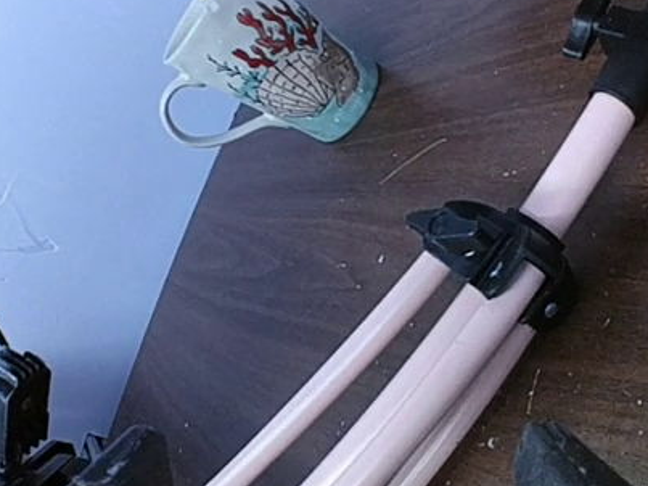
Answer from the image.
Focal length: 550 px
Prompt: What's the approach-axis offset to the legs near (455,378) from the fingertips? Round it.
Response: Approximately 0.05 meters

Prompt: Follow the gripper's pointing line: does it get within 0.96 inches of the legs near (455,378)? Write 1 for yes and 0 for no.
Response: 0

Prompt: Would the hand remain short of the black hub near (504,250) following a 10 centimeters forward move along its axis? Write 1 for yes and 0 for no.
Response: 0

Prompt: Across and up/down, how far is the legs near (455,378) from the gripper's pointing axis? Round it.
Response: 0.04 meters right, then 0.04 meters down

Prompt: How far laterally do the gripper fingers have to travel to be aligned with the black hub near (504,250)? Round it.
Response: 0.05 meters right

